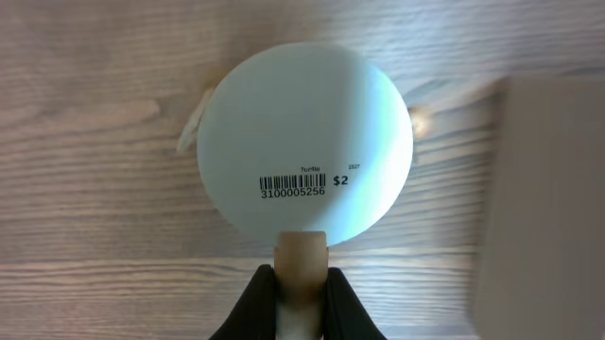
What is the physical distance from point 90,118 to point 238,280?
0.525 feet

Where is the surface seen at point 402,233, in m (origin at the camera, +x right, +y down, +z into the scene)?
(0.071, 0.045, 0.222)

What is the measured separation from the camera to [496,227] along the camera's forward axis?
205 mm

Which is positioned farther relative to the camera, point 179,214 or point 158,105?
point 179,214

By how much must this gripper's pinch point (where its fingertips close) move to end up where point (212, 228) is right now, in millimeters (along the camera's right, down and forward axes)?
(-68, 9, 135)

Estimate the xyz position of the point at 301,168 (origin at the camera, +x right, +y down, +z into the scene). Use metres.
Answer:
(-0.001, -0.001, 0.071)

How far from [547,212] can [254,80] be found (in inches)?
8.69

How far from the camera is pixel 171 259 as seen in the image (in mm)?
241

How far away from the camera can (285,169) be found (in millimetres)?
71

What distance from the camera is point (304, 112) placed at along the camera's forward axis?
0.067 meters

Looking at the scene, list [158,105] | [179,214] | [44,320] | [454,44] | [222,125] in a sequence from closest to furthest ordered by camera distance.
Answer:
[222,125] < [454,44] < [158,105] < [179,214] < [44,320]

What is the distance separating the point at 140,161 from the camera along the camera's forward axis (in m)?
0.218

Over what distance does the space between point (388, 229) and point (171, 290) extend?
0.595 ft

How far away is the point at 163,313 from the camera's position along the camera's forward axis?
0.847ft

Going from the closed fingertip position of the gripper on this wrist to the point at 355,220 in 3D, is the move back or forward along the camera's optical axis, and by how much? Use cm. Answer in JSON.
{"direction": "back", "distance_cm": 1.7}

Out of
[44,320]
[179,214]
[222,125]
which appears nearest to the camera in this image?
[222,125]

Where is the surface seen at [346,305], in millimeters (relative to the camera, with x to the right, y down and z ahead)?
(9, 30, 68)

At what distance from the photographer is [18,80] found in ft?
0.671

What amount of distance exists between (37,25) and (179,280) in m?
0.201

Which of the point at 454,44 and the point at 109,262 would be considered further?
the point at 109,262

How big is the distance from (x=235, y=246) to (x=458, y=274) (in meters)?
0.169

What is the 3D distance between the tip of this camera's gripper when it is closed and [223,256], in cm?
15.8

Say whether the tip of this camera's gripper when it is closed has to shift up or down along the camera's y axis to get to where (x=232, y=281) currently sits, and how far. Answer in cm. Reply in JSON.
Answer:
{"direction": "down", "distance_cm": 5.5}

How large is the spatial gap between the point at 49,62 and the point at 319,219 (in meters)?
0.227

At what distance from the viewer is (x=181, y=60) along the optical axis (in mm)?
194

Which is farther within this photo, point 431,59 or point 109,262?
point 109,262

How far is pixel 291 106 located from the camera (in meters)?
0.067
